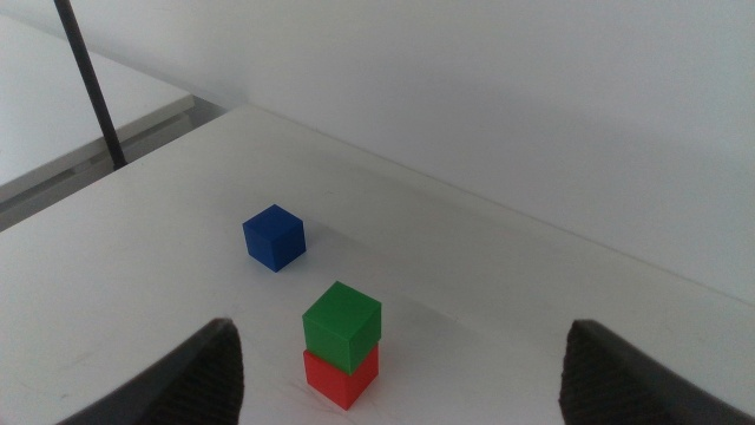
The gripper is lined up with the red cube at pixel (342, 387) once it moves 40 mm left and 243 mm down.
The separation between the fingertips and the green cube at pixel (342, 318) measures 336 mm.
